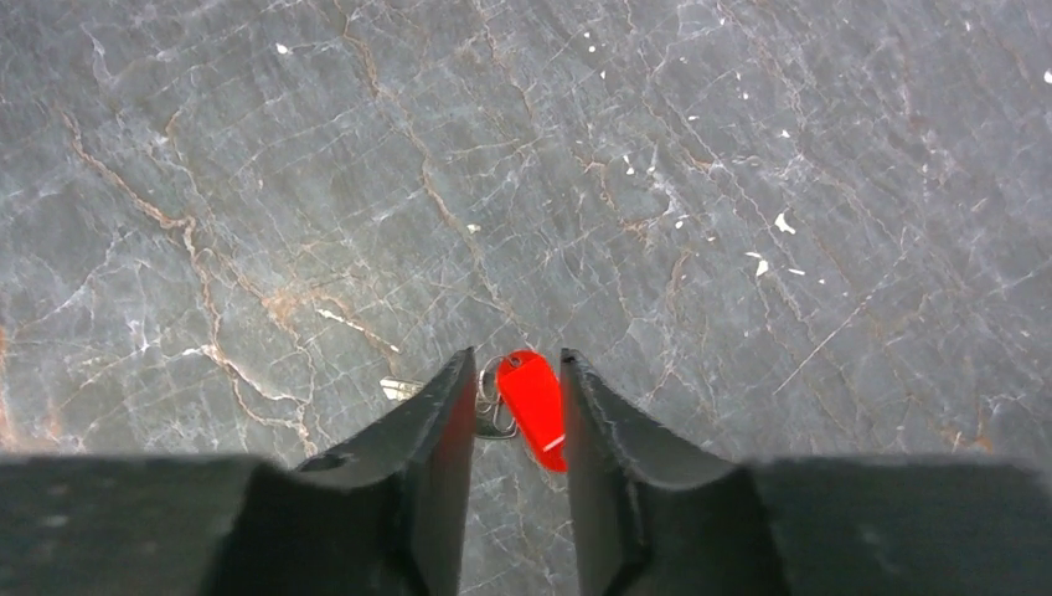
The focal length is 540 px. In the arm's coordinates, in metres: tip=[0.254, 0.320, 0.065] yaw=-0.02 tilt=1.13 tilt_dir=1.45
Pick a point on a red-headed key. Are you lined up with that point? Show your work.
Red-headed key: at (527, 384)
Spot straight below the gripper: (489, 377)
Offset right in the picture ≈ 0.014 m
Offset up in the picture ≈ -0.003 m
Picture right, in the arm's axes = (cos(yaw), sin(yaw)) = (cos(-0.02), sin(-0.02)) = (1.000, -0.020)
Picture up, in the arm's axes = (-sin(yaw), cos(yaw)) = (0.020, 1.000)
Move = offset right × picture right + offset up × picture up = 0.014 × (1.000, -0.020) + (-0.003) × (0.020, 1.000) = (0.014, -0.003) m
Goal = tip + move = (0.254, 0.320) + (0.014, -0.003) = (0.268, 0.317) m
Length of the move = √(0.014² + (-0.003)²) = 0.014 m
Lined up (within 0.02 m)? 0.014 < 0.02, so yes
